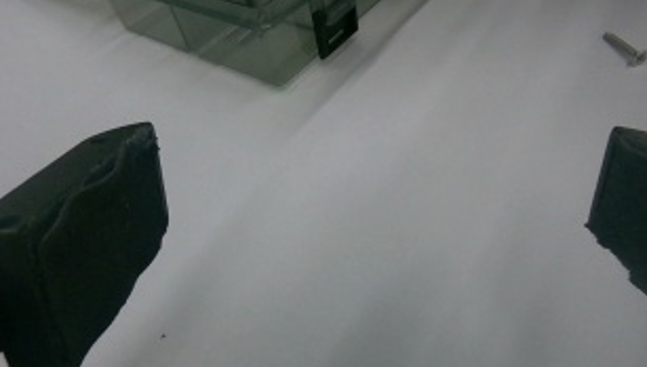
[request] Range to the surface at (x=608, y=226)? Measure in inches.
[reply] The camera is separated from the surface at (x=608, y=226) by 3.3 inches.
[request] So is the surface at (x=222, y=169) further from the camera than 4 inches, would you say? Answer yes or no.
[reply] Yes.
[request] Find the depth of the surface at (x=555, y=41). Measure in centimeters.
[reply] From the viewpoint of this photo, the surface at (x=555, y=41) is 20.6 centimeters away.
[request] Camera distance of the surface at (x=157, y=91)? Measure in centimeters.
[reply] The surface at (x=157, y=91) lies at roughly 22.7 centimeters from the camera.
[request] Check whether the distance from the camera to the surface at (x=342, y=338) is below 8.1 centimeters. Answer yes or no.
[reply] No.
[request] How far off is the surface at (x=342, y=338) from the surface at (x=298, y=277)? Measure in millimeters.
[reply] The estimated distance from the surface at (x=342, y=338) to the surface at (x=298, y=277) is 25 millimeters.
